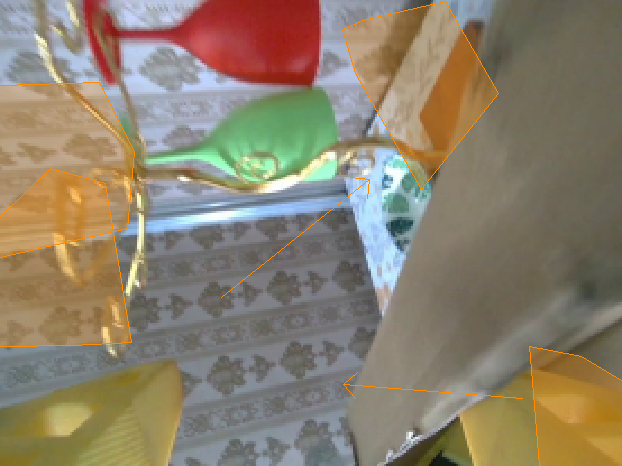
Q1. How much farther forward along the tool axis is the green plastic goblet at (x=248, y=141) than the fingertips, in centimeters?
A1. 24.0 cm.

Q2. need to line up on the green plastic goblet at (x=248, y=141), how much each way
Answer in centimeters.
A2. 5.2 cm to the left; 0.9 cm up.

